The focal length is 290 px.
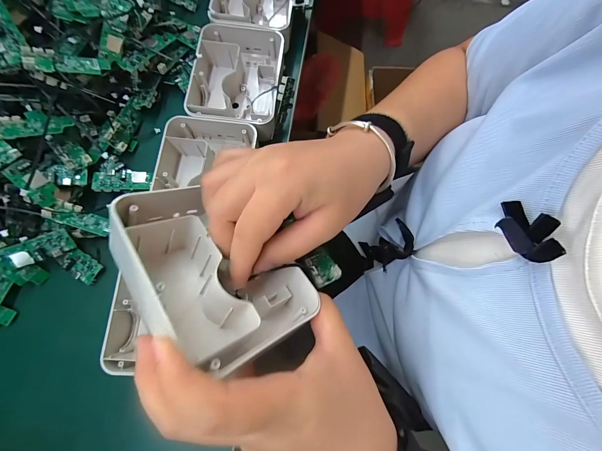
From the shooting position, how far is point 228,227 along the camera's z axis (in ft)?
0.62

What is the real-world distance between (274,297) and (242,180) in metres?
0.09

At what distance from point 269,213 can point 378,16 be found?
4.507 feet

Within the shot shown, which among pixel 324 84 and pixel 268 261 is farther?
pixel 324 84

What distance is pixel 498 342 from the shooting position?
0.576 feet

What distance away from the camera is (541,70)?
19.4cm

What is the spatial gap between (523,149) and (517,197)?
0.112 feet

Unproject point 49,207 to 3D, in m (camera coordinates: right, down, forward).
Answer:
(-0.251, -0.018, 0.286)

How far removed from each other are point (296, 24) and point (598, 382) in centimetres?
47.1

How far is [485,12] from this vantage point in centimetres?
131.8

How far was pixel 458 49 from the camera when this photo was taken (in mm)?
310

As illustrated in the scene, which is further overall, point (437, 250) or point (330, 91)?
point (330, 91)

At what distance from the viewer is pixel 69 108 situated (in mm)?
318

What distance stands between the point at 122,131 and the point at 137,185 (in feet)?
0.22

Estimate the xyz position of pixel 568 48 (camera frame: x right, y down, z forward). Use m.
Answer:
(0.171, -0.113, 0.183)

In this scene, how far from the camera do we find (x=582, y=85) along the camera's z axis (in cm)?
17.3

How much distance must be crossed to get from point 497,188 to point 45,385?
45.0cm

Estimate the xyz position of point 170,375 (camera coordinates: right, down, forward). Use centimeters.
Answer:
(-5.8, 6.7, 12.9)

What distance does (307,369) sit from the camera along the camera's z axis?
0.546 feet

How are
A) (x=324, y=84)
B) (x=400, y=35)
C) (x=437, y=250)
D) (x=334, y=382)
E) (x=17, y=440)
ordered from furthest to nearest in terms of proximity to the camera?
(x=400, y=35) > (x=324, y=84) > (x=17, y=440) > (x=437, y=250) > (x=334, y=382)

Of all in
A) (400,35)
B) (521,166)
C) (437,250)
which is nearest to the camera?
(521,166)

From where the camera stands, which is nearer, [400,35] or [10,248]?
[10,248]

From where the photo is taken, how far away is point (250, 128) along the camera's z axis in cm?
31.4
